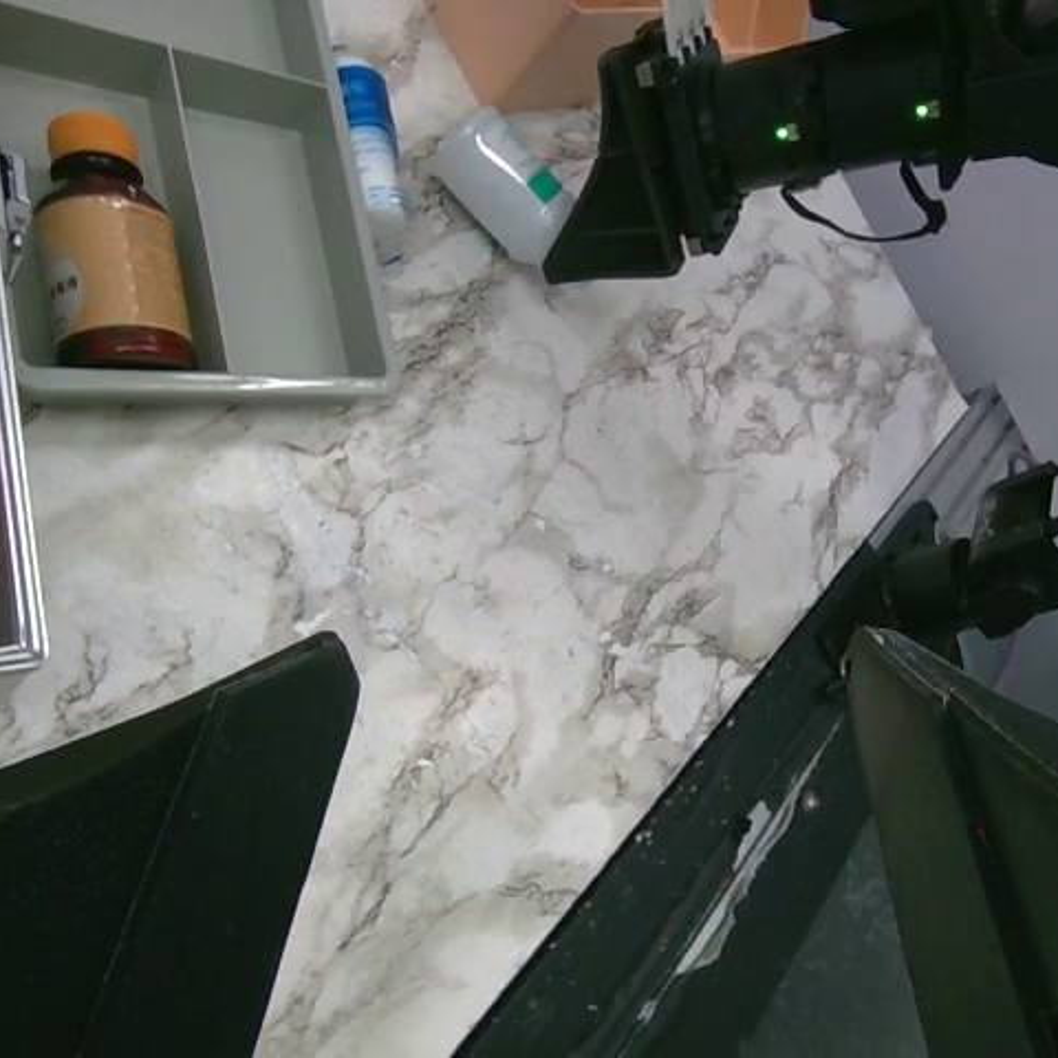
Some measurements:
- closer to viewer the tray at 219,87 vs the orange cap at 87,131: orange cap
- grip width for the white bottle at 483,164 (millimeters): 46
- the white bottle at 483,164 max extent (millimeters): 73
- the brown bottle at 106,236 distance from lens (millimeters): 298
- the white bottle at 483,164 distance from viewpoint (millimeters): 449
